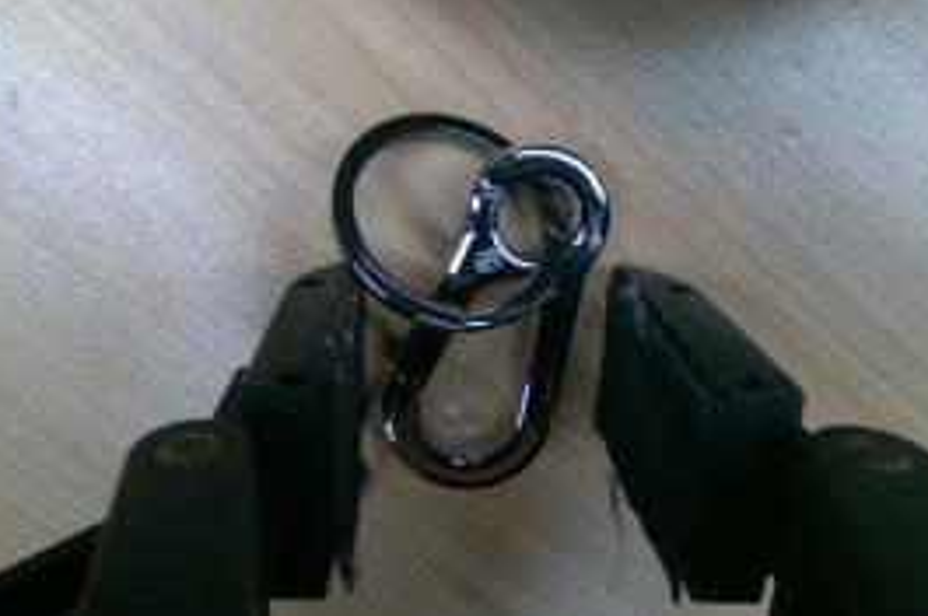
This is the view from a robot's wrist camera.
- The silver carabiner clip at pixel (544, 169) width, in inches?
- Approximately 1.1 in
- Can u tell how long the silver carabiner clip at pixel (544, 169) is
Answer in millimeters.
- Approximately 43 mm
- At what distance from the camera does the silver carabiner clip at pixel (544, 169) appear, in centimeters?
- Approximately 8.8 cm
